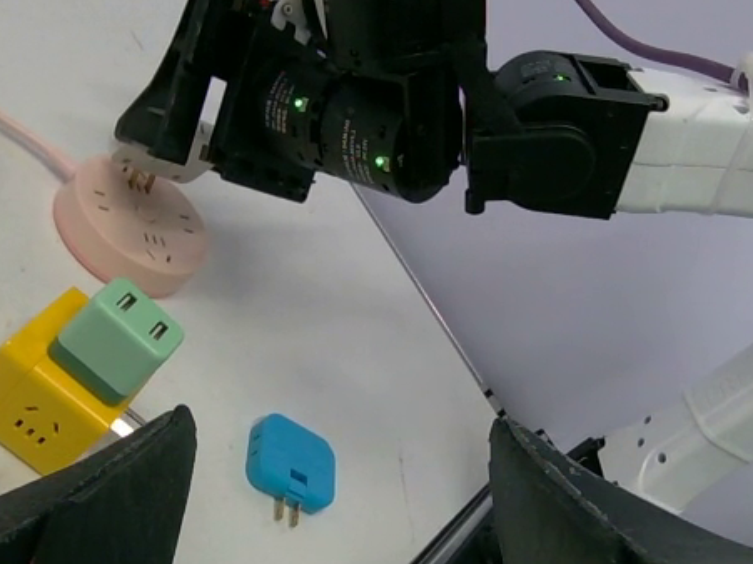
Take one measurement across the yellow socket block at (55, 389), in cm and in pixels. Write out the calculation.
Actual size ≈ 5.7 cm
Edge pixels: (10, 340), (99, 437)
Apparent size = √((99 - 10)² + (437 - 340)²) = 132 px
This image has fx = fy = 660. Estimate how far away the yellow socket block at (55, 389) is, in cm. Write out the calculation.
Distance = focal length · actual size / apparent size = 660 · 5.7 / 132 = 28.5 cm
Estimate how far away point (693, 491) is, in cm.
46.1
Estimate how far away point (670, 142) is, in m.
0.296
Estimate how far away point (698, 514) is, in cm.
75.5
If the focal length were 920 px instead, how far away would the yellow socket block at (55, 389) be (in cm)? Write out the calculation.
Distance = focal length · actual size / apparent size = 920 · 5.7 / 132 = 39.7 cm
